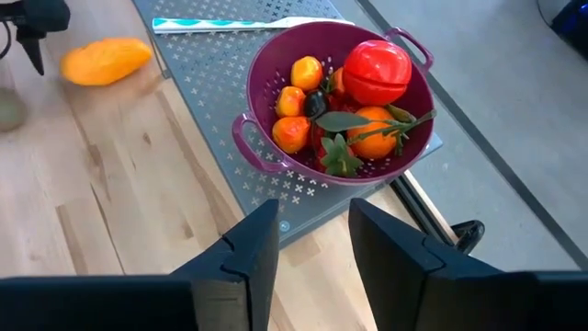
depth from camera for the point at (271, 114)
10.7 inches

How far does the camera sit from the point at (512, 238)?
53.8 inches

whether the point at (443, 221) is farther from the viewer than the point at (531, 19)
no

